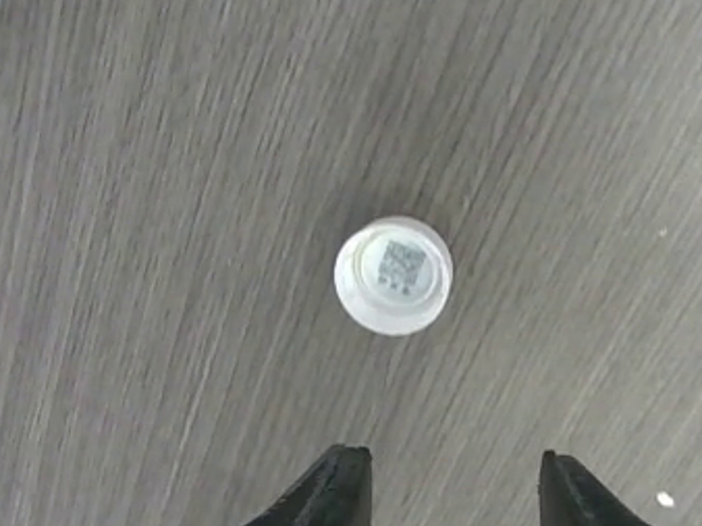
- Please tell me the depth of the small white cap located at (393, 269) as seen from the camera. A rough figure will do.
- 0.22 m.
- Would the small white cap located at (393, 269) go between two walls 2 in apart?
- Yep.
